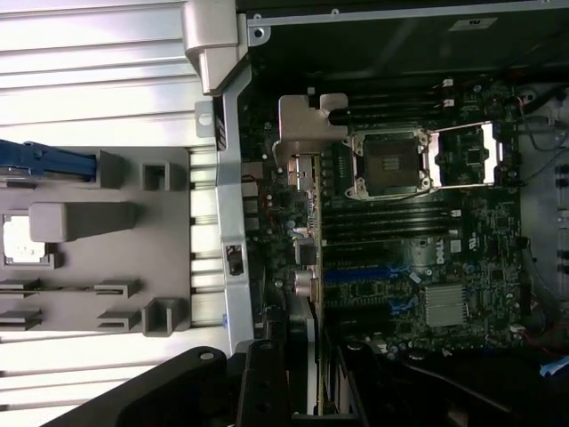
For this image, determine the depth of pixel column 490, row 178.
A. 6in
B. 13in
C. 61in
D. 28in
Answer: B.
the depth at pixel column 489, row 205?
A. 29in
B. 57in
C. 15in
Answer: C.
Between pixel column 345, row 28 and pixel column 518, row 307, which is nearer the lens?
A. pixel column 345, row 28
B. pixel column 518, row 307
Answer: A.
